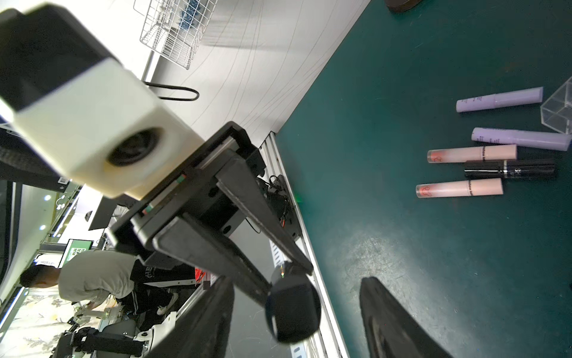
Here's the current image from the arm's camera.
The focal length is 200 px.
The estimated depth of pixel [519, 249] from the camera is 8.7 in.
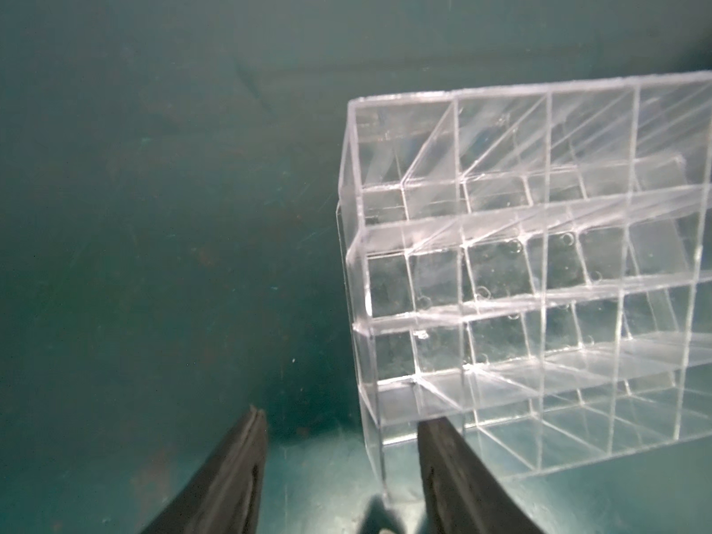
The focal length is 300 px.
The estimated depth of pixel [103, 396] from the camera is 4.3 in.
